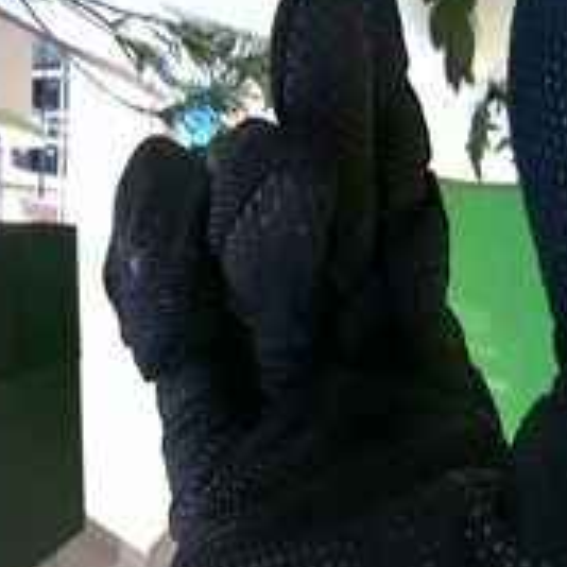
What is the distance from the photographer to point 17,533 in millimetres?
683

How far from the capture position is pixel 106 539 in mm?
3432

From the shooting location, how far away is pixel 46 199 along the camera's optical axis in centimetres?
441.5

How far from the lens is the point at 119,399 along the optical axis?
10.708 ft

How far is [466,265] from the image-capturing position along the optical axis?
784mm

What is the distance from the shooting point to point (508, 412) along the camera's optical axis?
752 mm

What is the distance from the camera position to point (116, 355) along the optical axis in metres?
3.244

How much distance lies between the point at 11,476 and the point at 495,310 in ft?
3.130

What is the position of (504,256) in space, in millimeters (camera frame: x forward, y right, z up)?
(745, 486, 33)

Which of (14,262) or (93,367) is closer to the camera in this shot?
(14,262)

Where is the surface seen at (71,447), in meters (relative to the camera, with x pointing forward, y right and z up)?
(0.757, -0.418, -0.182)

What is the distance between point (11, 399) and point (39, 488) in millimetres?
110

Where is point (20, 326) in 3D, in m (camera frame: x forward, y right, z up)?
(0.681, -0.464, -0.042)

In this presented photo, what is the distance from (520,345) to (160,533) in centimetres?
312.8

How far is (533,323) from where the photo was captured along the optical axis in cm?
72.1

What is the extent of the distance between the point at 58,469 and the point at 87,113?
2.953 m

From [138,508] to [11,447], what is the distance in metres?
2.855

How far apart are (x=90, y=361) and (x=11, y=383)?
9.629 ft

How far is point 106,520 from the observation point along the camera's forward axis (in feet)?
11.041
